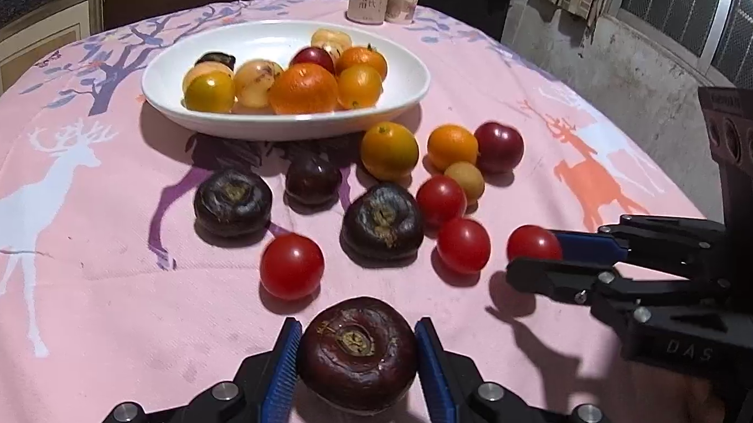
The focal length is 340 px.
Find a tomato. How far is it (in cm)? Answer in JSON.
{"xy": [292, 262], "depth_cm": 14.3}
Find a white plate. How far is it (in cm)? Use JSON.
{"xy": [277, 40], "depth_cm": 34.2}
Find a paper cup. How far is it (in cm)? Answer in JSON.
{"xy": [403, 0], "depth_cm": 48.2}
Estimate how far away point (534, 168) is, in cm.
25.3
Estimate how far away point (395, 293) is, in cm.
16.6
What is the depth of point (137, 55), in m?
0.327
